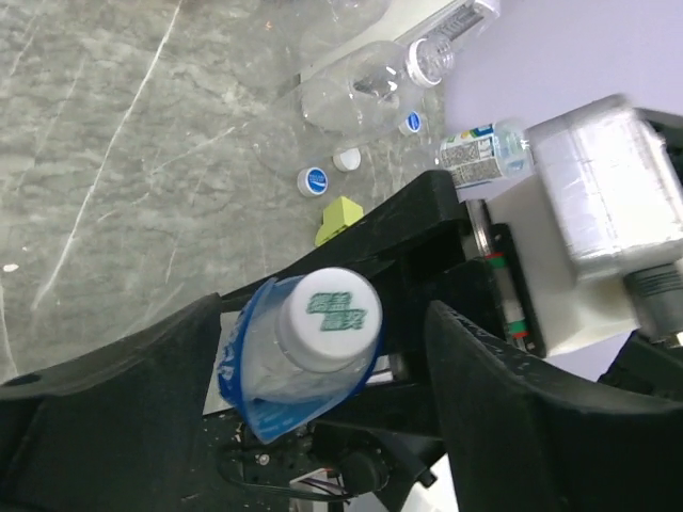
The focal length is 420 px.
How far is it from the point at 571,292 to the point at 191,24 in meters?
0.39

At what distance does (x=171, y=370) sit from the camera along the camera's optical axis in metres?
0.11

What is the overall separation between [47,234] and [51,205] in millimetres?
21

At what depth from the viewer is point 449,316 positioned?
12.4 centimetres

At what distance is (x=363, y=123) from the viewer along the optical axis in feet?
1.04

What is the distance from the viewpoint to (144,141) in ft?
1.14

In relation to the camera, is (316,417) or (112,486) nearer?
(112,486)

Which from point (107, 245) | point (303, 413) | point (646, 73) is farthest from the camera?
point (646, 73)

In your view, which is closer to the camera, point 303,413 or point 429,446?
point 303,413

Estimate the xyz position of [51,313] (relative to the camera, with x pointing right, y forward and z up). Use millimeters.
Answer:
(-209, 300, -39)

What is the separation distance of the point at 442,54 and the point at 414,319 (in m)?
0.19

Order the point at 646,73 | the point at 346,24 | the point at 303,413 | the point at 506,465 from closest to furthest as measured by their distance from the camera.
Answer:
1. the point at 506,465
2. the point at 303,413
3. the point at 346,24
4. the point at 646,73

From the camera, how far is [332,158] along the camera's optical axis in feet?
1.56

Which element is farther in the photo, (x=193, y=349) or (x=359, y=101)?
(x=359, y=101)

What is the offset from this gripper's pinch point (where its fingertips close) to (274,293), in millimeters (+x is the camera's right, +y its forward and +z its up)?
(-18, 6, 5)

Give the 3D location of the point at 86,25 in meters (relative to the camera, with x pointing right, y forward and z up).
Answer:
(-0.197, 0.321, 0.182)

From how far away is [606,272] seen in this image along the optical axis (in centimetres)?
9.6

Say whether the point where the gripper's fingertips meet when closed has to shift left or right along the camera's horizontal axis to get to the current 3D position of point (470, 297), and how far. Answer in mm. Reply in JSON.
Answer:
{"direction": "right", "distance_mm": 53}

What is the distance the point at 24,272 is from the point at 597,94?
2.001ft

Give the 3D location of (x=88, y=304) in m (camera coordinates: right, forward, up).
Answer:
(-0.192, 0.315, -0.035)

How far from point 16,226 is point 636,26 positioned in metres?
0.64

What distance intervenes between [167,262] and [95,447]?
0.30m

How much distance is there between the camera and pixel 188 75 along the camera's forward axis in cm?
37.2

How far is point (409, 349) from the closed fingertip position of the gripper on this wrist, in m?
0.06

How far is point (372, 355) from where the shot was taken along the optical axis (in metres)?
0.15

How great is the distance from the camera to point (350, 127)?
327 millimetres

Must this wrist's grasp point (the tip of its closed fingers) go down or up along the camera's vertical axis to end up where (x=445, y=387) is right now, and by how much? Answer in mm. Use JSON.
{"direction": "down", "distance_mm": 20}
